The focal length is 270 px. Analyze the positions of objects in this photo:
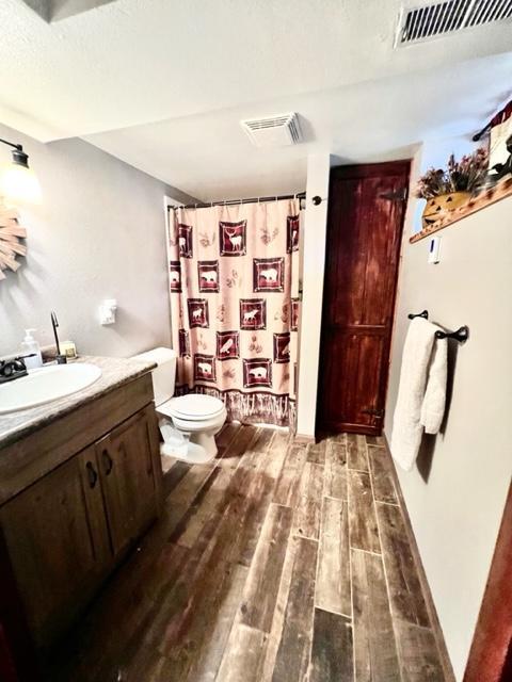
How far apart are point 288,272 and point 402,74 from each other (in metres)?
1.17

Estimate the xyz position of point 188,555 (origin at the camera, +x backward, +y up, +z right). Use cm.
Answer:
(-129, -103, -32)

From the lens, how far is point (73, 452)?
38.0 inches

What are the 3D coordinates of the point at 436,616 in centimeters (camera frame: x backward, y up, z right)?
(-100, -102, 67)

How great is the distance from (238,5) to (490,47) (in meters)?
0.78

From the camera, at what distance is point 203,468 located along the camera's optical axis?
74.8 inches

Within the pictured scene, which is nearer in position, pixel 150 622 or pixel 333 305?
pixel 150 622

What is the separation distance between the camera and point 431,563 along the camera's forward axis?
3.59 ft

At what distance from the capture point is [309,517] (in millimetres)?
1499

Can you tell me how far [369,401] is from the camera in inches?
86.7

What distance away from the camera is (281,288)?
81.7 inches

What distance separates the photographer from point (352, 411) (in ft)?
7.37

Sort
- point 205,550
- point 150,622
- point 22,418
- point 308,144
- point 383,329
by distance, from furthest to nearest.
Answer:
point 383,329, point 308,144, point 205,550, point 150,622, point 22,418

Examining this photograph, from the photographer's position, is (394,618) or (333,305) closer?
(394,618)

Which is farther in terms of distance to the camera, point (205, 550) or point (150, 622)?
point (205, 550)

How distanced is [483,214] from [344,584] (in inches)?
60.3

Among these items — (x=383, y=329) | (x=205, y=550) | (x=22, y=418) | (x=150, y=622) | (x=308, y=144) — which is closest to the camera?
(x=22, y=418)

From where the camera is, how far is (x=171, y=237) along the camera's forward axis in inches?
87.3

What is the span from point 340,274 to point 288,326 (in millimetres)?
559

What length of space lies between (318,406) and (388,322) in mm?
884

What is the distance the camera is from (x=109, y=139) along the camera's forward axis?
5.03 ft

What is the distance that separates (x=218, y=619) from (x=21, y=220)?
1.91m

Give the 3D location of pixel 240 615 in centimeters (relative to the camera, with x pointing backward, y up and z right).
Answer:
(-106, -108, -6)
